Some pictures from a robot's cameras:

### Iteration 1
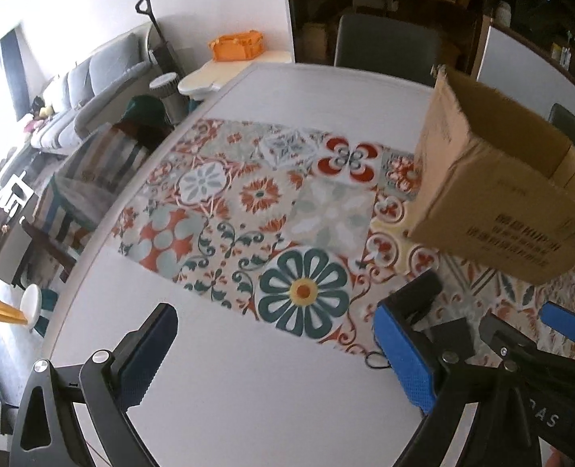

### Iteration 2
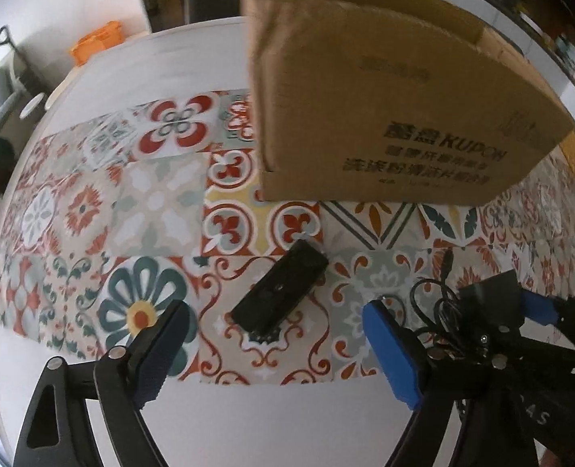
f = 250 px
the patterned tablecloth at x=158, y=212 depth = 7.4 inches
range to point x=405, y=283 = 6.9 inches
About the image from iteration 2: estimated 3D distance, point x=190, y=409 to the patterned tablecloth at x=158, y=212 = 6.2 inches
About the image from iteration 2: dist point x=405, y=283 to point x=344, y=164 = 4.1 inches
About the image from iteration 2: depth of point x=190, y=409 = 5.2 inches
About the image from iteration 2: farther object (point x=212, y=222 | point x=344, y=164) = Point x=212, y=222
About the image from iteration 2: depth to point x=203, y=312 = 6.3 inches
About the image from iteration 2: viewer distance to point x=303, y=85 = 3.6 inches
